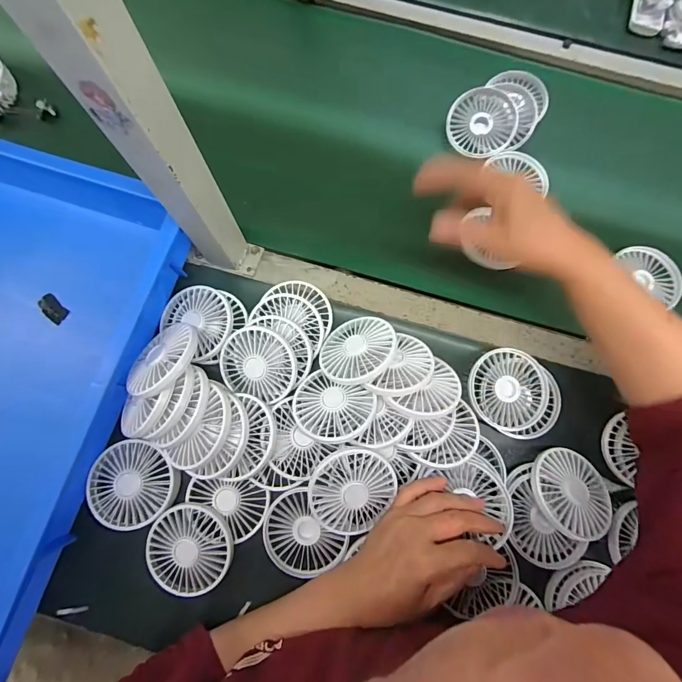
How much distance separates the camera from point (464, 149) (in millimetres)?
483

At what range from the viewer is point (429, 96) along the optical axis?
24.22 inches

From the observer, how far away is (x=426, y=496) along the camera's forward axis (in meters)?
0.349

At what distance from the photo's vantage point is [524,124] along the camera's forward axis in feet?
1.580

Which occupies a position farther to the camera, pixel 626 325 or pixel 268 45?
pixel 268 45

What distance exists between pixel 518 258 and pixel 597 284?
0.065m

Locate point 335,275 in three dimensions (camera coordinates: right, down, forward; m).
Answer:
(-0.006, -0.080, 0.443)

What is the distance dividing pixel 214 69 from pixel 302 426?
0.558 m

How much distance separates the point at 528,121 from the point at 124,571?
0.722m

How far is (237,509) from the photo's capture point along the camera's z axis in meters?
0.384

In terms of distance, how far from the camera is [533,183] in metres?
0.480

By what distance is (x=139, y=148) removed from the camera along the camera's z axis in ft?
0.835

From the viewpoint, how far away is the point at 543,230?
30.0 cm

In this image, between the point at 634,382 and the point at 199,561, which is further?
the point at 199,561

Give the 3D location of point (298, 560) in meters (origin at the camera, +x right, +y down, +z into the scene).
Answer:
(-0.045, 0.233, 0.385)

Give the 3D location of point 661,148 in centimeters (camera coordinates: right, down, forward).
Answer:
(52.7, -31.7, 59.5)

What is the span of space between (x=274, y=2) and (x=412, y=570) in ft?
2.430

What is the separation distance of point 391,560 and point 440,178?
1.113 ft

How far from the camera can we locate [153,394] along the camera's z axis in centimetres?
35.4

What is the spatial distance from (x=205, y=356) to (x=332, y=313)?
15.2cm

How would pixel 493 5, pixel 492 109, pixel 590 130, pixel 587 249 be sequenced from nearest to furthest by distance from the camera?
pixel 587 249
pixel 492 109
pixel 493 5
pixel 590 130

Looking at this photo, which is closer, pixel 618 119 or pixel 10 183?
pixel 10 183

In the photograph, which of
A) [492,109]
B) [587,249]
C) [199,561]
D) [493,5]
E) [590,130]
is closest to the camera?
[587,249]
